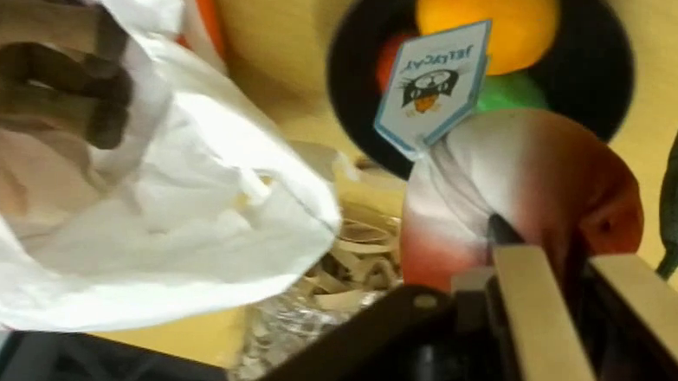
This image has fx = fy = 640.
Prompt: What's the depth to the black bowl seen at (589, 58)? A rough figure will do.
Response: Approx. 0.36 m

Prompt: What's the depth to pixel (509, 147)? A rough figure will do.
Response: Approx. 0.16 m

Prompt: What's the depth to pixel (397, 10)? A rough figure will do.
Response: Approx. 0.38 m

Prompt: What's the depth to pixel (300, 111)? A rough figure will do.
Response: Approx. 0.48 m

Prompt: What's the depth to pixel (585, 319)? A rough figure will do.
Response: Approx. 0.13 m

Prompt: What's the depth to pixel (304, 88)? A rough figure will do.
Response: Approx. 0.46 m

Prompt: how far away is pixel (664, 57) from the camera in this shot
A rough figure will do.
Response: Approx. 0.38 m

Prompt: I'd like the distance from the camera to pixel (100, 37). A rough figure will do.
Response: Approx. 0.39 m

